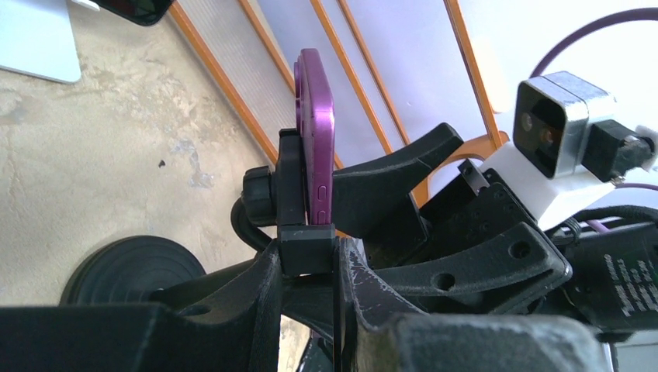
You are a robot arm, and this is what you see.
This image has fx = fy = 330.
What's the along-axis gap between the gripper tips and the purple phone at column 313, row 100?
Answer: 1.2 cm
